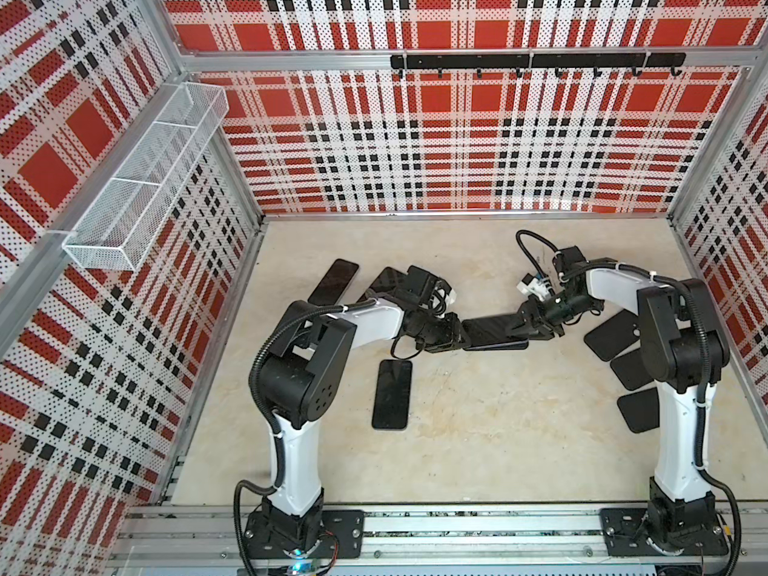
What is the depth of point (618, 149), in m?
1.128
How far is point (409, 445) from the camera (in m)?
0.849
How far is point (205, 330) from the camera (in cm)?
103.2
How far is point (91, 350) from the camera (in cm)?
70.3
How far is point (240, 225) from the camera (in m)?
1.214
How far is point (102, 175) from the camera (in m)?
0.710
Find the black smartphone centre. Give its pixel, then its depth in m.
(390, 411), 0.883 m
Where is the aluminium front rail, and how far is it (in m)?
(451, 550), 0.741 m
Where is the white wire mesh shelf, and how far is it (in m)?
(115, 232), 0.692 m
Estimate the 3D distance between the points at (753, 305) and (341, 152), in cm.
102.2
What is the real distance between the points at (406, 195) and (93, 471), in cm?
87.7
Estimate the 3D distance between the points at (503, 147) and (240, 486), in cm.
90.8
